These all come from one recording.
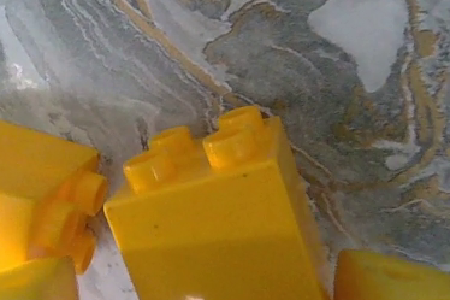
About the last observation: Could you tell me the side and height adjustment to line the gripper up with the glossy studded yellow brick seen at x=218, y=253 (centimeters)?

right: 0.2 centimetres; up: 1.2 centimetres

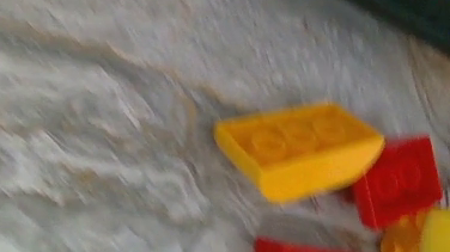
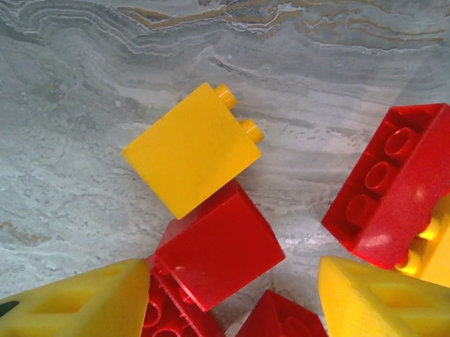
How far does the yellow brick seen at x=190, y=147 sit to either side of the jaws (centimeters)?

left: 1.5 centimetres

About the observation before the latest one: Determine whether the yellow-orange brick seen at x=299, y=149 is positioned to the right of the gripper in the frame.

yes

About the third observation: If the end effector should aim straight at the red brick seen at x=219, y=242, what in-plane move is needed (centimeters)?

left: 0.5 centimetres; up: 0.3 centimetres

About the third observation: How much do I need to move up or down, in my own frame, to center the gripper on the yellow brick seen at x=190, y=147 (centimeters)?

up: 3.8 centimetres

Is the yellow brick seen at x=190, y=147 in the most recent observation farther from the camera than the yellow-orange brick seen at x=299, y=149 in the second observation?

no

